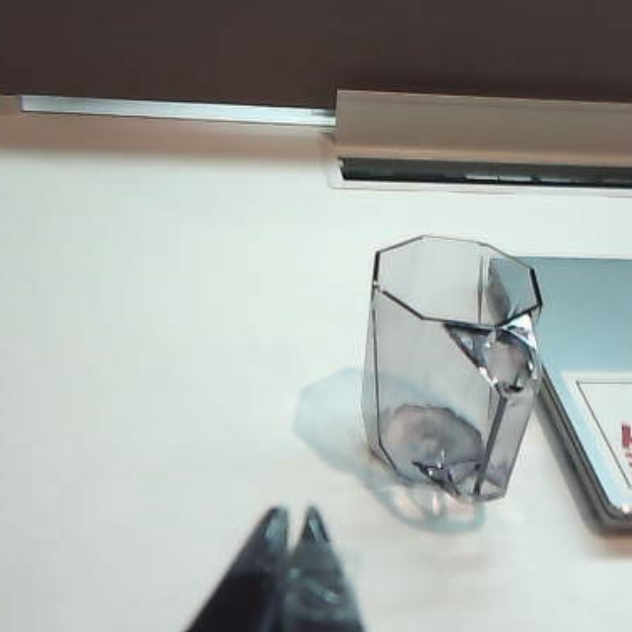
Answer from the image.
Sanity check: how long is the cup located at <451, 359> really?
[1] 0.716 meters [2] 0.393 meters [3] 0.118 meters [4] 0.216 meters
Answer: 3
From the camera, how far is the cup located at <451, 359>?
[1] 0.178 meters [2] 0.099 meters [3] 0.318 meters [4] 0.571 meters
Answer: 3
